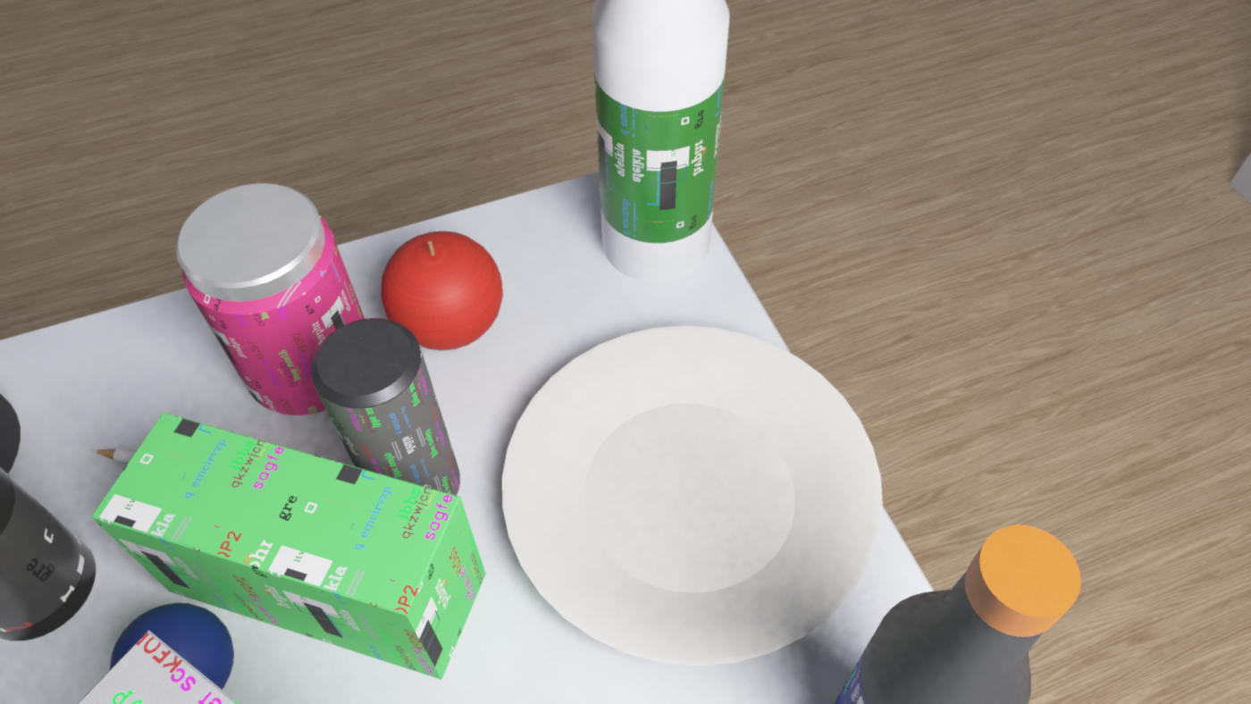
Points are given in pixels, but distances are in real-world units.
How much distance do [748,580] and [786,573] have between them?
2.1cm

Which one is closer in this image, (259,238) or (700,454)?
(259,238)

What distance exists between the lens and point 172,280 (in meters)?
1.585

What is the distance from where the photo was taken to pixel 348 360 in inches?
18.31

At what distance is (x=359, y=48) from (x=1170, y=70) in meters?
1.577

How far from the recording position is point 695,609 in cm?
52.1

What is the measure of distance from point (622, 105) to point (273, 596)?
318mm

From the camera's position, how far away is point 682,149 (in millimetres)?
568

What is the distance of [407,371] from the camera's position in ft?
1.515

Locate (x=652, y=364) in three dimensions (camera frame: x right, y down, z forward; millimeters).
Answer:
(17, 8, 607)

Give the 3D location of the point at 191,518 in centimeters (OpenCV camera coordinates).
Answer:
(-20.6, 7.9, 46.0)

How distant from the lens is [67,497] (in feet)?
1.884

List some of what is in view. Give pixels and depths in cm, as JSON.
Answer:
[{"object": "box", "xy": [298, 541], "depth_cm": 45.2}, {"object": "plate", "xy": [692, 495], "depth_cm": 56.5}]

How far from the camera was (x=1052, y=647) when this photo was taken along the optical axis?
121.8 centimetres

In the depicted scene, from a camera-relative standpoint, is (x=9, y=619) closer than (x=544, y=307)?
Yes

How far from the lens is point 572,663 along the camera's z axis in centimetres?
51.3

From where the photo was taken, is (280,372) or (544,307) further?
(544,307)
